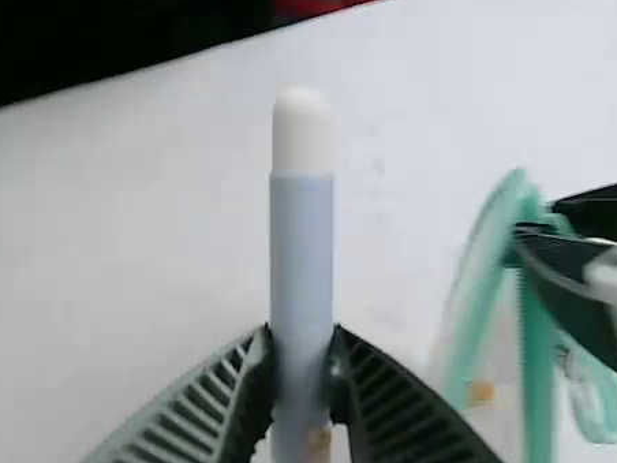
If you stretched a string from pixel (444, 176) straight to the pen at (299, 236), how long would it be?
[A] 0.217m
[B] 0.132m
[C] 0.080m
[D] 0.359m
Answer: D
If you stretched a string from pixel (30, 432) straight to pixel (598, 309), how long would it be?
[A] 0.327m
[B] 0.194m
Answer: A
If you stretched a string from pixel (17, 310) straight to pixel (412, 262), how long would it be?
[A] 0.168m
[B] 0.263m
[C] 0.648m
[D] 0.413m
Answer: B
If you stretched a string from pixel (51, 376) straight to pixel (18, 251), how long would it be?
[A] 0.094m
[B] 0.286m
[C] 0.164m
Answer: A
